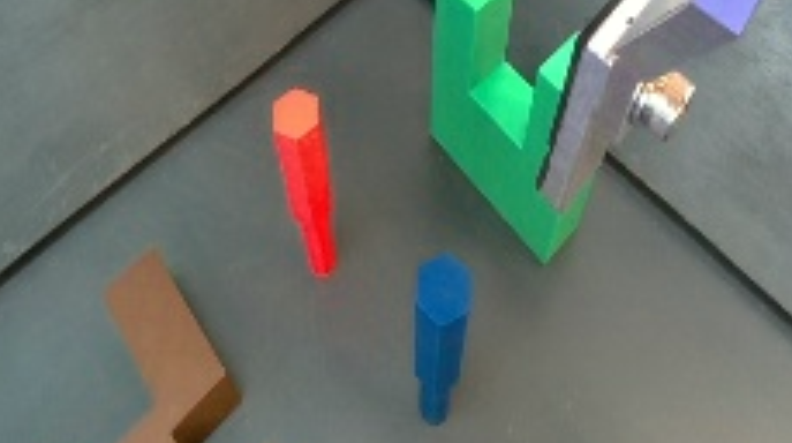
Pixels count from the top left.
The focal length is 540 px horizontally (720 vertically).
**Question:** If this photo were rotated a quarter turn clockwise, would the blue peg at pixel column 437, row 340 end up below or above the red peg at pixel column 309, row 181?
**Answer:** below

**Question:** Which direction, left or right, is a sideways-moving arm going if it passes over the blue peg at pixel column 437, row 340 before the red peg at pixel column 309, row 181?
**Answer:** left

